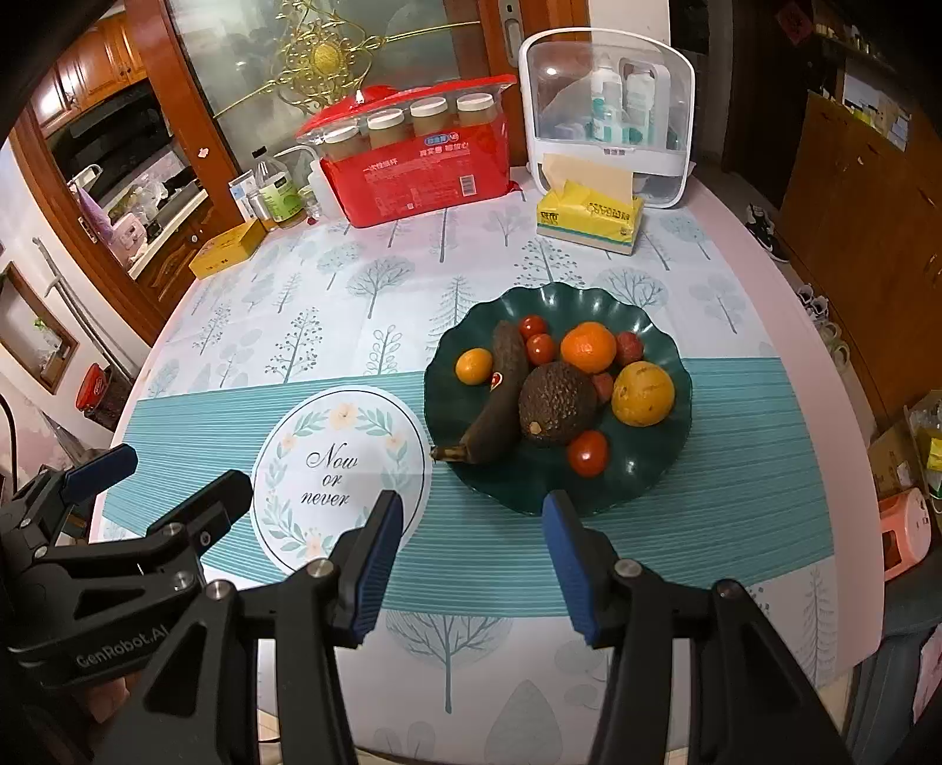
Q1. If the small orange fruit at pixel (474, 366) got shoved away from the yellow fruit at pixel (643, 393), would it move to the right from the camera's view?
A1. no

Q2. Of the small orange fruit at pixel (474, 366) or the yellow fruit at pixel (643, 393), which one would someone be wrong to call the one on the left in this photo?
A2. the yellow fruit

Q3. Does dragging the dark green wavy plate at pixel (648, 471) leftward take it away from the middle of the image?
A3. no

